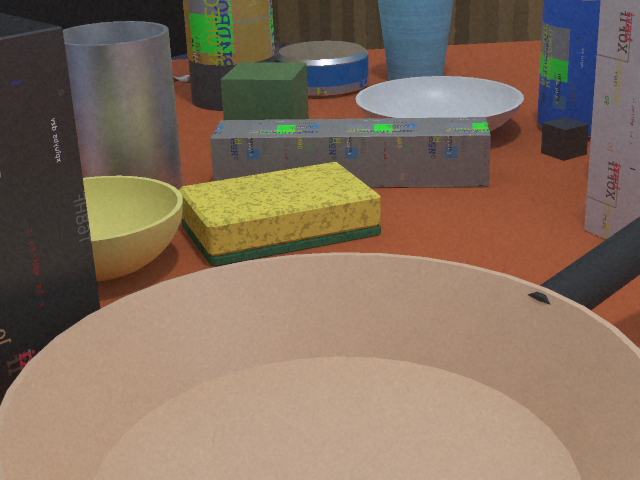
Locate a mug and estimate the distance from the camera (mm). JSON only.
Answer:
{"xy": [124, 100], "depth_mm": 640}

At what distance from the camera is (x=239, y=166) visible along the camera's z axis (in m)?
0.69

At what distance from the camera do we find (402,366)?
463 millimetres

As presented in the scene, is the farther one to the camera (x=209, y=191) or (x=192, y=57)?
(x=192, y=57)

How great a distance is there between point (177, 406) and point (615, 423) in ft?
0.60

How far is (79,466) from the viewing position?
0.39m

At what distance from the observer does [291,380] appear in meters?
0.46

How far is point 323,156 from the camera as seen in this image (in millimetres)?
682

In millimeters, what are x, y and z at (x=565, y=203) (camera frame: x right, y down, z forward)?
(157, -23, 651)

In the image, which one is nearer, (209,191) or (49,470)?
(49,470)

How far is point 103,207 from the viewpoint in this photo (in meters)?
0.62

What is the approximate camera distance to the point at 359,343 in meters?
0.47

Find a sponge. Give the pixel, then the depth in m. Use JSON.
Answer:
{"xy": [278, 212], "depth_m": 0.584}

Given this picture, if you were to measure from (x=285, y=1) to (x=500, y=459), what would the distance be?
13.501 feet

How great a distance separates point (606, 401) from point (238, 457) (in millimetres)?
145

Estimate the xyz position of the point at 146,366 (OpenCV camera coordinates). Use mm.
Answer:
(-75, 55, 441)

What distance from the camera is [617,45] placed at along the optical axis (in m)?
0.55

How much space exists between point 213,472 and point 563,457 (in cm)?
13.6

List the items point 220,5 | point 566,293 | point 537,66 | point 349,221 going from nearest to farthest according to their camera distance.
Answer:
point 566,293 < point 349,221 < point 220,5 < point 537,66
